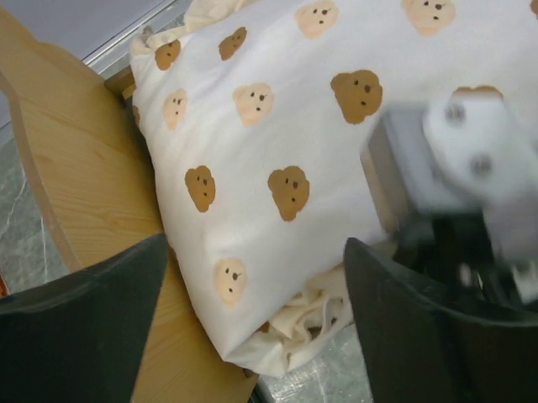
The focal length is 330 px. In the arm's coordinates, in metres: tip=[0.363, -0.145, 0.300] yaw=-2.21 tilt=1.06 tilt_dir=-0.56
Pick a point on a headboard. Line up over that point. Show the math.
Headboard: pixel (88, 170)
Going straight down, the gripper lands at: (277, 250)
Offset right in the picture ≈ -0.147 m
Offset up in the picture ≈ 0.060 m
Picture right, in the arm's axes = (cos(yaw), sin(yaw)) = (cos(-2.21), sin(-2.21)) = (-0.597, -0.803)
Picture up, in the arm's axes = (-sin(yaw), cos(yaw)) = (0.803, -0.597)
Move = offset right × picture right + offset up × picture up = -0.147 × (-0.597, -0.803) + 0.060 × (0.803, -0.597) = (0.136, 0.082) m
Target = tip + move = (0.363, -0.145) + (0.136, 0.082) = (0.499, -0.063) m
Length of the move = √(0.136² + 0.082²) = 0.159 m
Lined up before moving (within 0.02 m)? 0.159 ≥ 0.02, so no
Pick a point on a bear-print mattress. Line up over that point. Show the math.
Bear-print mattress: pixel (258, 105)
Going straight down, the gripper lands at: (277, 250)
Offset right in the picture ≈ -0.016 m
Offset up in the picture ≈ 0.113 m
Picture right, in the arm's axes = (cos(yaw), sin(yaw)) = (cos(-2.21), sin(-2.21)) = (-0.597, -0.803)
Picture up, in the arm's axes = (-sin(yaw), cos(yaw)) = (0.803, -0.597)
Move = offset right × picture right + offset up × picture up = -0.016 × (-0.597, -0.803) + 0.113 × (0.803, -0.597) = (0.100, -0.055) m
Target = tip + move = (0.363, -0.145) + (0.100, -0.055) = (0.463, -0.200) m
Length of the move = √(0.100² + (-0.055)²) = 0.114 m
Lined up before moving (within 0.02 m)? 0.114 ≥ 0.02, so no
